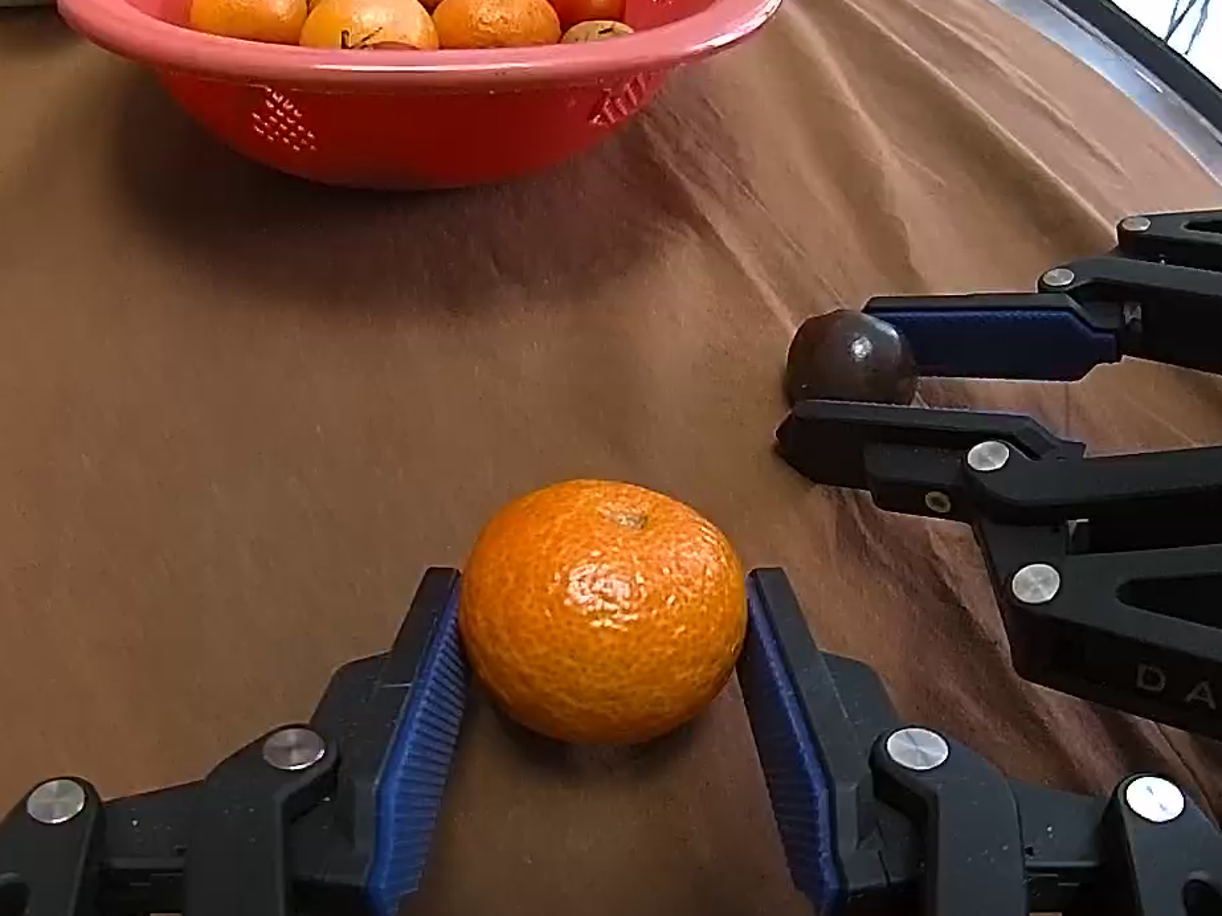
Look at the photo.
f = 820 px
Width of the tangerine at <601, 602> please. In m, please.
0.038 m
